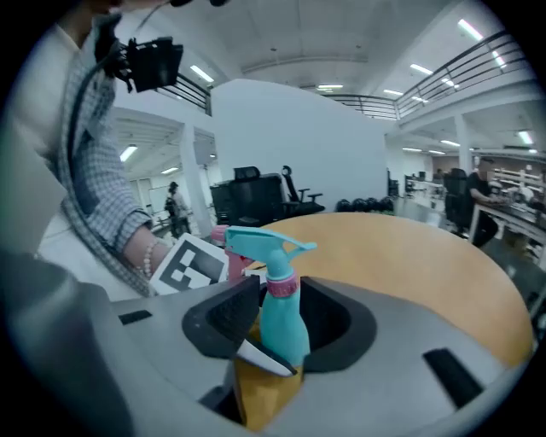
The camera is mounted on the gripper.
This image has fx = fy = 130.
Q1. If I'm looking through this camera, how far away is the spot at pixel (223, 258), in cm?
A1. 13.7

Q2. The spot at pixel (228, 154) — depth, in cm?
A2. 243.9

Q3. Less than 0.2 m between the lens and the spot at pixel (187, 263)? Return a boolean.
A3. true

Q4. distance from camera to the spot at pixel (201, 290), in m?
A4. 0.067

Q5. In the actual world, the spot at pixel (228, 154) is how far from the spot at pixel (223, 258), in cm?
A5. 281.7

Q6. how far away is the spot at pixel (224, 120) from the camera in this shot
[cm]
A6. 231.1

